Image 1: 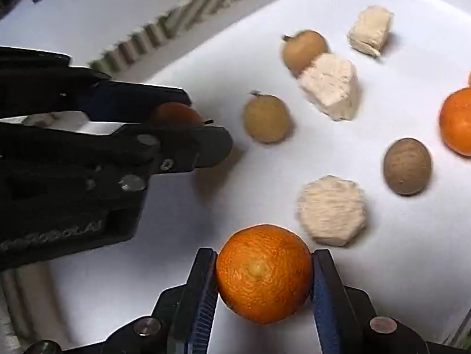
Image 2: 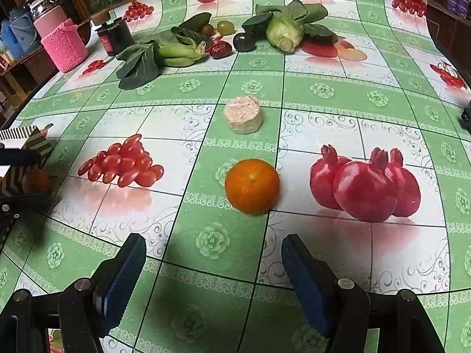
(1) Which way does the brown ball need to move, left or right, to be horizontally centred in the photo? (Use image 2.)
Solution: Right.
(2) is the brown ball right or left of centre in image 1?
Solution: Right.
